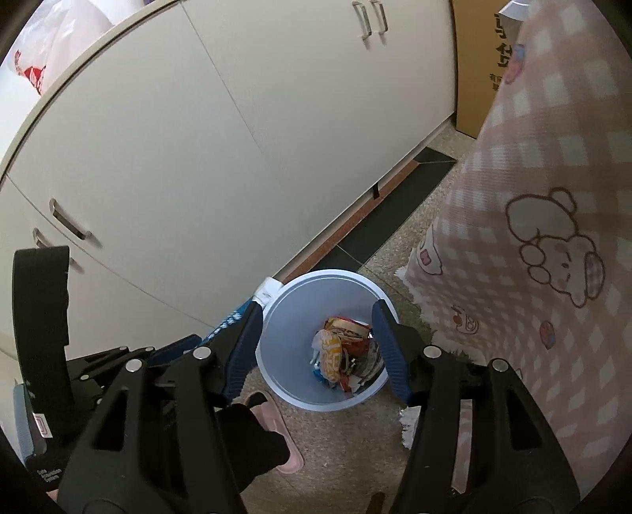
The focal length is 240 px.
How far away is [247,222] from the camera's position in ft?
1.713

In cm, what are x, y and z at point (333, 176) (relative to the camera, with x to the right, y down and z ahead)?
(4.4, -17.3, 62.1)

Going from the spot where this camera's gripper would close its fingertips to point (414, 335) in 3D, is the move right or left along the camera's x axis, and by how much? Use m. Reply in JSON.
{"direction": "right", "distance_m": 0.038}

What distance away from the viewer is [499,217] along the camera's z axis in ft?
0.358

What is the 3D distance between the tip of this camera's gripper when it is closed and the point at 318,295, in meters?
0.367

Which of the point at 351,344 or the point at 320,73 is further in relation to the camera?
the point at 351,344

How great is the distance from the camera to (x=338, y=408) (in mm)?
298

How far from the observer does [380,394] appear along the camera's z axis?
1.647 feet

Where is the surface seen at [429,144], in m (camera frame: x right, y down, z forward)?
(0.483, -0.423, 0.906)

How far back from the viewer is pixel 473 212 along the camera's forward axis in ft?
0.432

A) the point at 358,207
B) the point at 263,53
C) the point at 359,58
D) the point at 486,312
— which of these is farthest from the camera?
the point at 358,207

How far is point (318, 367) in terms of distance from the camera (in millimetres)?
558

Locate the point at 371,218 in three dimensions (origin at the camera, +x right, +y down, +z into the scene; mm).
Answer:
(182, -83, 795)

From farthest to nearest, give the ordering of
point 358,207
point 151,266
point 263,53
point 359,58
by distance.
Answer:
point 358,207 > point 359,58 > point 151,266 > point 263,53

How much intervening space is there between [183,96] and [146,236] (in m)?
0.253

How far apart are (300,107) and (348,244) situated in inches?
17.64

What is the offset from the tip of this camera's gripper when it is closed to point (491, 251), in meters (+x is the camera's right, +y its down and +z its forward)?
(0.116, -0.031, 0.003)

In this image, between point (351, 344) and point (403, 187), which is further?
point (403, 187)

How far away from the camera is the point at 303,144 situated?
501 millimetres

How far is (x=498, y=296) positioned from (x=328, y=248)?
0.620 m

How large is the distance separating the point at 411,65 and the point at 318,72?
0.368m

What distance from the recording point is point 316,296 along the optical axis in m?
0.493

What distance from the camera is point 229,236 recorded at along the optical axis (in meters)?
0.508

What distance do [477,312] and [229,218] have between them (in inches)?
18.26

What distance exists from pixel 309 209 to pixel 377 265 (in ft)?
0.838

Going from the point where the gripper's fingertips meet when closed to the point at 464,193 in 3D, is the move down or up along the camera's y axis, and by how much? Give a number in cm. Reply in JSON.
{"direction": "up", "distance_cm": 6.9}

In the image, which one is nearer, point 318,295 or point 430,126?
point 318,295
